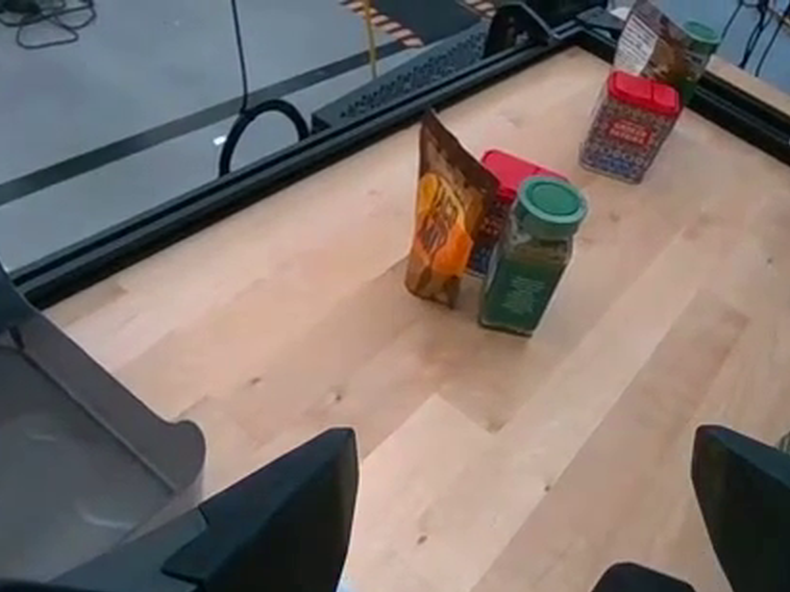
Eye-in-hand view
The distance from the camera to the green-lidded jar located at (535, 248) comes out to 15 inches.
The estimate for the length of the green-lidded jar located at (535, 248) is 4 inches.
